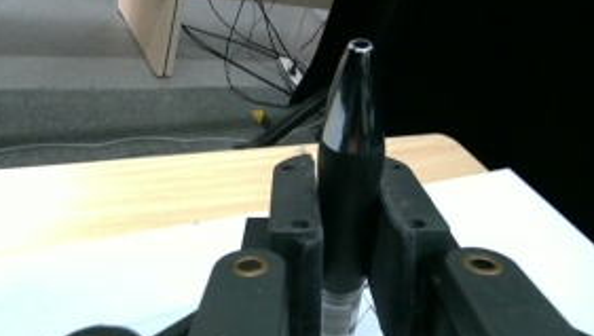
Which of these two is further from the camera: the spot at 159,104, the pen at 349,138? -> spot at 159,104
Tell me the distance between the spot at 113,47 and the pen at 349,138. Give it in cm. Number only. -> 190.0
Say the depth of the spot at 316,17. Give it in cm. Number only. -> 203.1
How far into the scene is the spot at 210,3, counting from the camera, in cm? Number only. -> 208.4
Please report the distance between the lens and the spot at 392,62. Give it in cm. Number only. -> 135.6
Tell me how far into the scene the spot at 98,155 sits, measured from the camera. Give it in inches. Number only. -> 52.0
